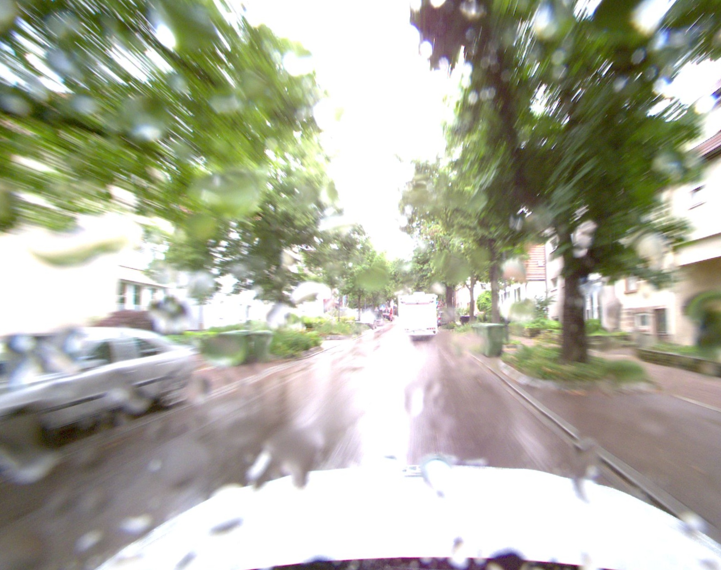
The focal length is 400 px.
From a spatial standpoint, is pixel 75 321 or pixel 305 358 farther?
pixel 75 321

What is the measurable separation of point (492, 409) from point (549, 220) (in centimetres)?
367

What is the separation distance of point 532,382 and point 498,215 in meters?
4.25

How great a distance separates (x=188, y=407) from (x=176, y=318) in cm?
1100

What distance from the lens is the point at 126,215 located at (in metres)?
8.79

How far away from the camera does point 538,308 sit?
981 inches

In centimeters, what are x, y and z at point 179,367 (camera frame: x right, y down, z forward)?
(-316, 147, 759)

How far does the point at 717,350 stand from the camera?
8.20 metres

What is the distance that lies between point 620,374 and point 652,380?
89 cm

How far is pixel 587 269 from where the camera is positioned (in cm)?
782

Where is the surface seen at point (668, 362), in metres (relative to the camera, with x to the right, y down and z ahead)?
(7.85, 1.94, 9.19)

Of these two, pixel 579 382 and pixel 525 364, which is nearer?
pixel 579 382

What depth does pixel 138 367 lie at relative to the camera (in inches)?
257

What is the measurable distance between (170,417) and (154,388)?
0.58m

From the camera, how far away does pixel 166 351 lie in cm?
743

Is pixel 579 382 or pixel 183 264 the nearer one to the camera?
pixel 579 382

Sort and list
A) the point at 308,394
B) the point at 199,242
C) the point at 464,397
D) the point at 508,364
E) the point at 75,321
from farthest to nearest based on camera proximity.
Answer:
1. the point at 75,321
2. the point at 199,242
3. the point at 508,364
4. the point at 308,394
5. the point at 464,397

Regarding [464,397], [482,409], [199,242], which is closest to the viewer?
[482,409]

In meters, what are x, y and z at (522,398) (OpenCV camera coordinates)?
(2.87, 1.97, 6.65)

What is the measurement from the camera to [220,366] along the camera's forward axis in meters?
12.7

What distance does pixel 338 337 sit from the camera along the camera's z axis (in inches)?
992

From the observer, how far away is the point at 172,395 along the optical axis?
23.9ft

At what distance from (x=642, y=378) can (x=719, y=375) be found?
2.52 metres
